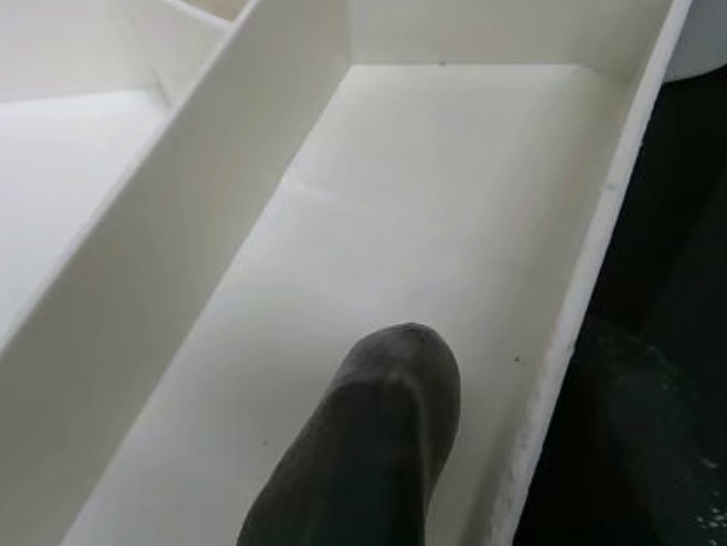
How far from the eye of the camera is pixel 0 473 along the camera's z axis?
0.333 ft

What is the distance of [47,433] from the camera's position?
10.8 cm

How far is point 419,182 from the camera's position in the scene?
0.153m

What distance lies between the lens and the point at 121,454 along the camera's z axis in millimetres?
126

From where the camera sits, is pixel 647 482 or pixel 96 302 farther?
pixel 96 302

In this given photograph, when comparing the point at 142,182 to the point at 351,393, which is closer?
the point at 351,393

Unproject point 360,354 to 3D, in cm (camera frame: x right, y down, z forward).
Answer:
(0.0, 1.0, 8.9)

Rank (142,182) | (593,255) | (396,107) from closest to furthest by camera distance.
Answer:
(593,255), (142,182), (396,107)

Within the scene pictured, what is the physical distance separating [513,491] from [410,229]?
0.273ft

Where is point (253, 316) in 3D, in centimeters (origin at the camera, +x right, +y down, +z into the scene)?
(-2.1, 0.8, 13.9)

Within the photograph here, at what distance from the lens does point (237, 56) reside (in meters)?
0.133

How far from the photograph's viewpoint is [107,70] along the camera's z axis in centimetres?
17.8

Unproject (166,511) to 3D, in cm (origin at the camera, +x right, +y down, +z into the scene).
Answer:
(-3.3, 4.0, 12.0)

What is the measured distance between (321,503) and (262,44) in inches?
3.98

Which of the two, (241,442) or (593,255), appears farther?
(241,442)

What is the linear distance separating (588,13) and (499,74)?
0.081ft

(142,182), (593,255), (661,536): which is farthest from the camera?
(142,182)

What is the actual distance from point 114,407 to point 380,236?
60 mm

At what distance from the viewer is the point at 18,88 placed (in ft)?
0.596

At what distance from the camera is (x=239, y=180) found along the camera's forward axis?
0.141m

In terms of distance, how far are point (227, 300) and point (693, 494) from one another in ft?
0.328

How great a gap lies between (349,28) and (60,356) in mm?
103

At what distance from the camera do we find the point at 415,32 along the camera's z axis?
0.168m
